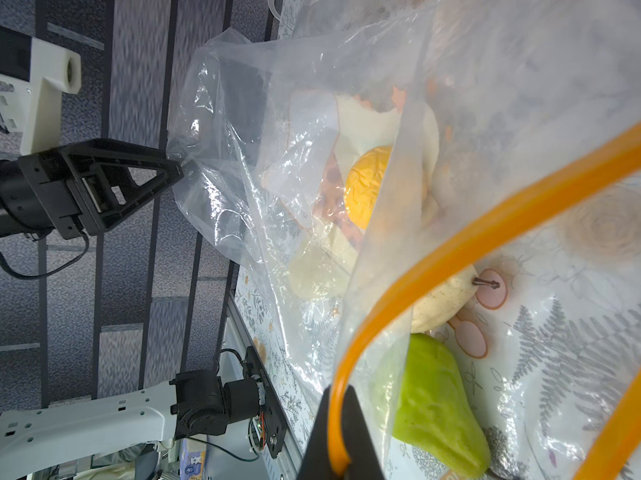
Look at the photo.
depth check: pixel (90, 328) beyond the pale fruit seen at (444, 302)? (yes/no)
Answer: Yes.
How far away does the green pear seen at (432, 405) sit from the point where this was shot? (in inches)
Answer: 7
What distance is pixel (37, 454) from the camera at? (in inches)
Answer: 14
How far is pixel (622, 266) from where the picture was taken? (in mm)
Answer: 136
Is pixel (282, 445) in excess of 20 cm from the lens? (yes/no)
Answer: Yes.
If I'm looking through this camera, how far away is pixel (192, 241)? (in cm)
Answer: 69
